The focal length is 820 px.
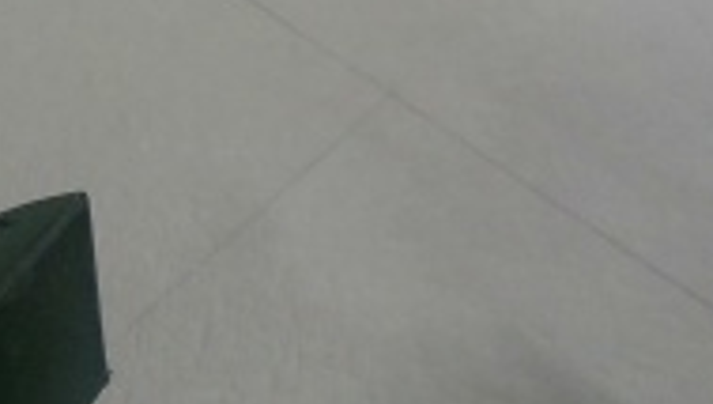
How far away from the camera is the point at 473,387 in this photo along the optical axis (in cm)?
13.5

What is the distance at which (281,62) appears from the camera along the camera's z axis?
6.99 inches

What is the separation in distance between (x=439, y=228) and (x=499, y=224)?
0.036ft

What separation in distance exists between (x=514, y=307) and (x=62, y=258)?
0.082m

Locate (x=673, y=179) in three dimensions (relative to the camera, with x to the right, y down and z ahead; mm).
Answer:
(59, -4, 154)

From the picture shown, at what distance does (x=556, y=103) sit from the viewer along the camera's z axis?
0.165 metres

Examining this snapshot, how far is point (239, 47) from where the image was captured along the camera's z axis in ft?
0.595

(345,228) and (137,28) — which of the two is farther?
(137,28)

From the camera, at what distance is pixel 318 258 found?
15.1cm

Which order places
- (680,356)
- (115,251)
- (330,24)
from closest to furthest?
1. (680,356)
2. (115,251)
3. (330,24)

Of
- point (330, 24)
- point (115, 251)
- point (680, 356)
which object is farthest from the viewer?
point (330, 24)

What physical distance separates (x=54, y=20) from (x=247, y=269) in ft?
0.278

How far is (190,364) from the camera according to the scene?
0.142 m

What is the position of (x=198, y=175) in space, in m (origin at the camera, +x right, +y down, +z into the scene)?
(-0.032, -0.005, 0.163)

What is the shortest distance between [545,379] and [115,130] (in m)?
0.100

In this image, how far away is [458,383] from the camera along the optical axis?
136 mm

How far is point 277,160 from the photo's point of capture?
0.537 ft

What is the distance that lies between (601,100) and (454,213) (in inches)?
1.57

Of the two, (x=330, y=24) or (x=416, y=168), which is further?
(x=330, y=24)

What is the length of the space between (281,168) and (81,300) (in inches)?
3.00

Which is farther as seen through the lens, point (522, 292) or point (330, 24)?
point (330, 24)

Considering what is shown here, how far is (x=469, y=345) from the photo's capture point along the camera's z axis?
0.457ft

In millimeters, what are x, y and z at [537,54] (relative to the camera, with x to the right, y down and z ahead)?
(38, -31, 173)
